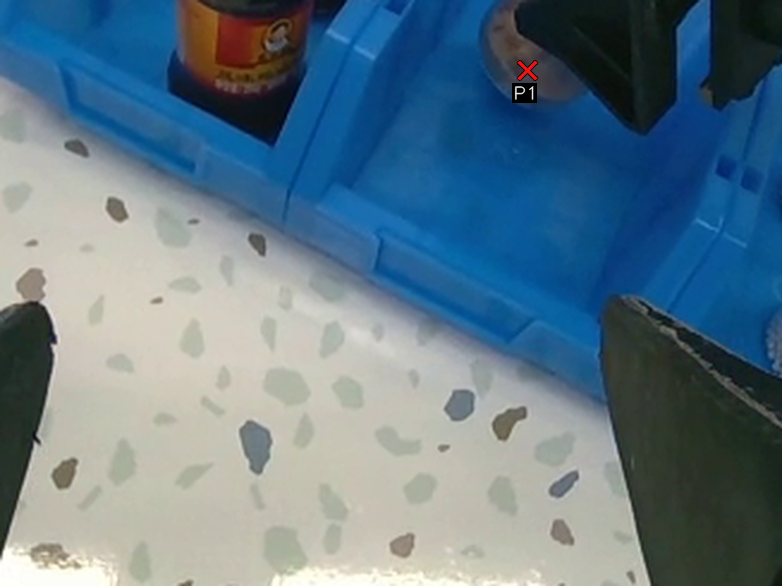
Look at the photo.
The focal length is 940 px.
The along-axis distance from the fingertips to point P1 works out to 9 inches.
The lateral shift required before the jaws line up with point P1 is 3 inches to the right.
